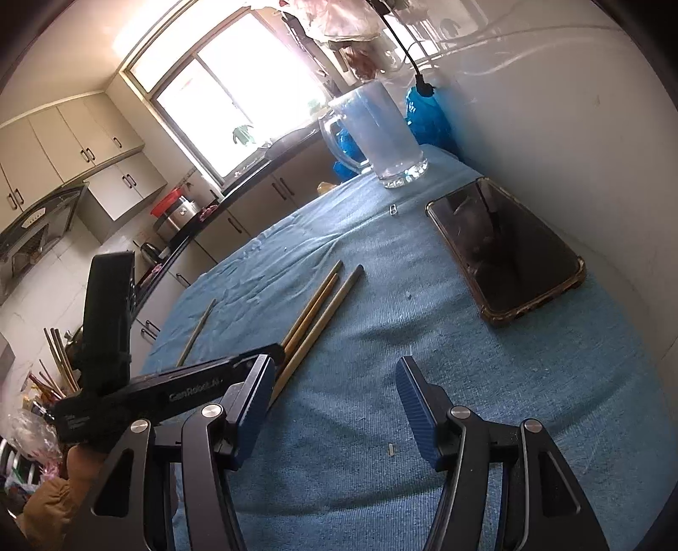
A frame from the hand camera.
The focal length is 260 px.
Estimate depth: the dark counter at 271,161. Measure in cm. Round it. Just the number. 128
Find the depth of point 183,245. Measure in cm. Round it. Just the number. 144
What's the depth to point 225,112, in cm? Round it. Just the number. 152
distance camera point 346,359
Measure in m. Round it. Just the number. 0.18
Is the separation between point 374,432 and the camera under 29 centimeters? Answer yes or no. yes
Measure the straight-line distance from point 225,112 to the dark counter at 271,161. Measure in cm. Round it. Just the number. 87
